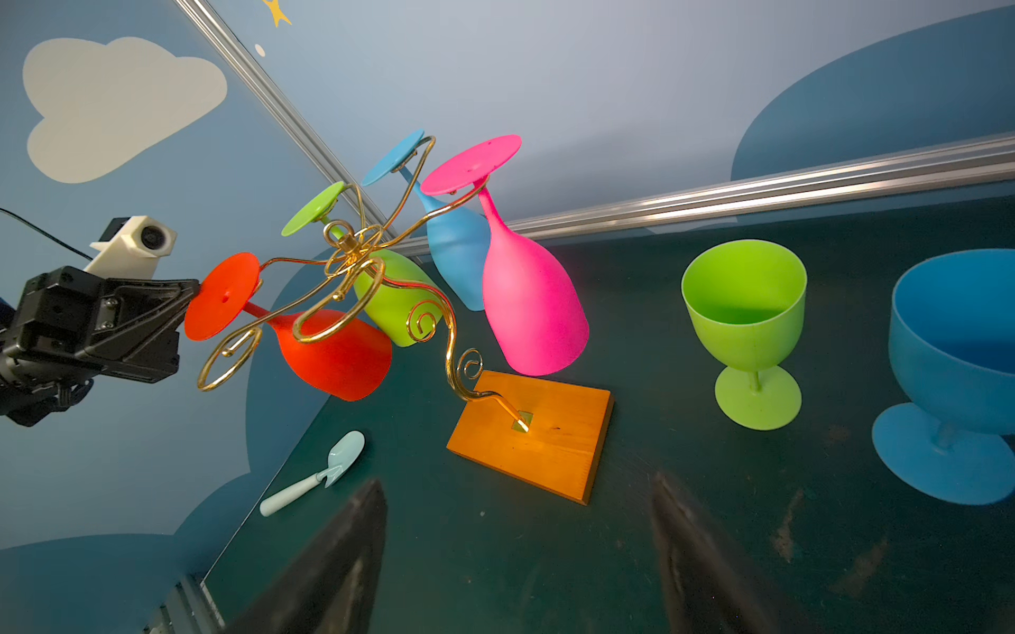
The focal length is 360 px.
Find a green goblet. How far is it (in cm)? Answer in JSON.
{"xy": [745, 280], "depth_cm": 31.6}
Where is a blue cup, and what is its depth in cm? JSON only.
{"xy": [925, 439], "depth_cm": 28.7}
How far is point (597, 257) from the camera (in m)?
0.638
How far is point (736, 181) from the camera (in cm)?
47.8
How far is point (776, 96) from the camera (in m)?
0.409
